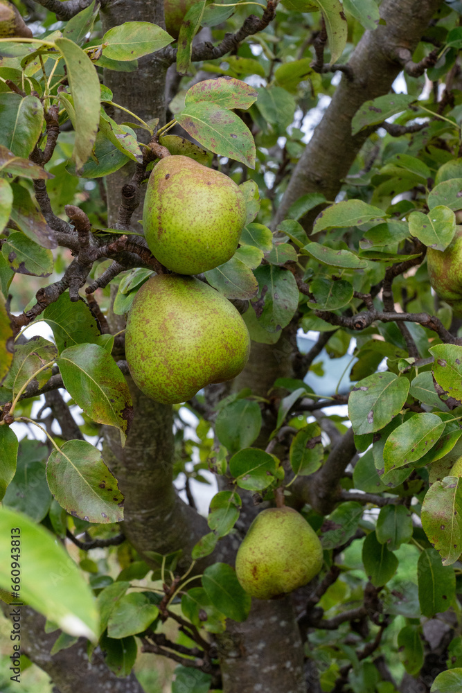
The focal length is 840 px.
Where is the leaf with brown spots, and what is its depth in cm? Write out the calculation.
Pixel: (97, 385)
Edge pixels: (70, 346), (128, 430)
Size in pixels = sqrt((128 - 70)^2 + (430 - 346)^2) = 102 px
Real size: about 6.3 cm
Depth = focal length * real size / size in pixels = 840 * 6.3 / 102 = 51.9 cm
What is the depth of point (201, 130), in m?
0.510
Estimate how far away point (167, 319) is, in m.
0.523
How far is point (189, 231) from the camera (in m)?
0.497
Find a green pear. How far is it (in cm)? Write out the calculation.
Pixel: (182, 338)
Edge pixels: (176, 274), (186, 399)
Size in pixels = sqrt((186 - 176)^2 + (399 - 274)^2) = 125 px
Real size: about 7.8 cm
Depth = focal length * real size / size in pixels = 840 * 7.8 / 125 = 52.4 cm
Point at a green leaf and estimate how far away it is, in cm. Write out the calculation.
Pixel: (82, 98)
Edge pixels: (71, 41), (80, 170)
Size in pixels = sqrt((80 - 71)^2 + (170 - 41)^2) = 129 px
Real size: about 6.9 cm
Depth = focal length * real size / size in pixels = 840 * 6.9 / 129 = 44.9 cm
